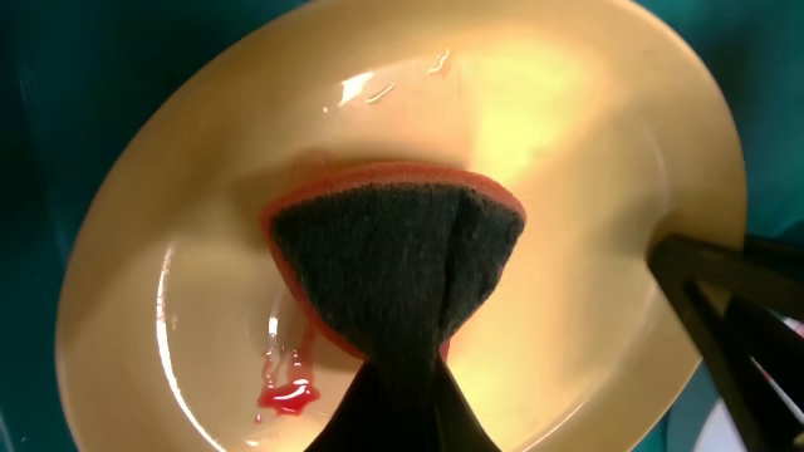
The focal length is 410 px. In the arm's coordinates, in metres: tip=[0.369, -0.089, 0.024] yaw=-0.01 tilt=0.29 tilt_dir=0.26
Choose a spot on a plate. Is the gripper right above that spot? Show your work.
Plate: pixel (578, 139)
Going straight down, the gripper lands at: (375, 310)
Error right in the picture ≈ 0.060 m
Error up in the picture ≈ 0.047 m
Picture right, in the arm's axes = (cos(yaw), sin(yaw)) = (cos(-0.01), sin(-0.01)) = (1.000, -0.010)
Picture up, in the arm's axes = (-sin(yaw), cos(yaw)) = (0.010, 1.000)
Move = error right · picture right + error up · picture up = 0.060 · (1.000, -0.010) + 0.047 · (0.010, 1.000) = (0.060, 0.046) m
Target = tip + move = (0.369, -0.089) + (0.060, 0.046) = (0.429, -0.043) m
Length of the move = √(0.060² + 0.046²) = 0.076 m
Lined up (within 0.02 m)? 0.076 ≥ 0.02, so no
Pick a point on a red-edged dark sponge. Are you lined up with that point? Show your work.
Red-edged dark sponge: pixel (390, 256)
Going straight down, the gripper lands at: (375, 310)
Error right in the picture ≈ -0.003 m
Error up in the picture ≈ 0.031 m
Picture right, in the arm's axes = (cos(yaw), sin(yaw)) = (cos(-0.01), sin(-0.01)) = (1.000, -0.010)
Picture up, in the arm's axes = (-sin(yaw), cos(yaw)) = (0.010, 1.000)
Move = error right · picture right + error up · picture up = -0.003 · (1.000, -0.010) + 0.031 · (0.010, 1.000) = (-0.003, 0.031) m
Target = tip + move = (0.369, -0.089) + (-0.003, 0.031) = (0.366, -0.058) m
Length of the move = √((-0.003)² + 0.031²) = 0.031 m
Lined up (within 0.02 m)? 0.031 ≥ 0.02, so no
